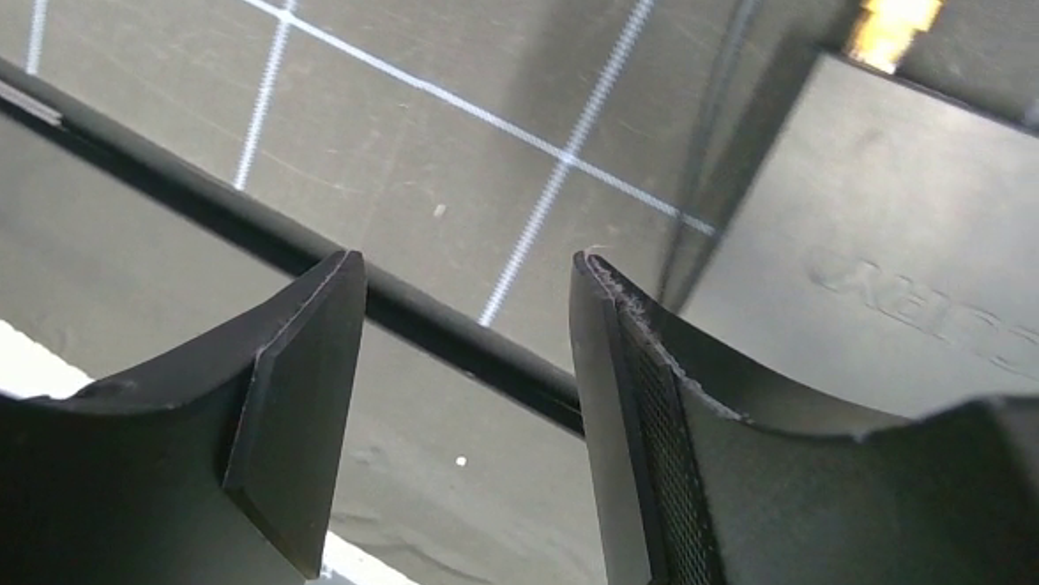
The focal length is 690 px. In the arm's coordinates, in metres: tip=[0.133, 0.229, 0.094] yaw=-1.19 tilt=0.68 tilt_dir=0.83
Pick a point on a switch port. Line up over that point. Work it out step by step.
Switch port: pixel (882, 78)
Where the gripper would land: (553, 180)
Gap right in the picture ≈ 0.085 m
Gap up in the picture ≈ 0.039 m
Picture right, in the arm's axes = (cos(yaw), sin(yaw)) = (cos(-1.19), sin(-1.19)) = (0.372, -0.928)
Picture up, in the arm's axes = (-sin(yaw), cos(yaw)) = (0.928, 0.372)
Move = gap right × picture right + gap up × picture up = 0.085 × (0.372, -0.928) + 0.039 × (0.928, 0.372) = (0.068, -0.064) m
Target = tip + move = (0.133, 0.229) + (0.068, -0.064) = (0.201, 0.165) m
Length of the move = √(0.068² + (-0.064)²) = 0.093 m
Lined up to begin with (within 0.02 m)? 0.093 ≥ 0.02, so no
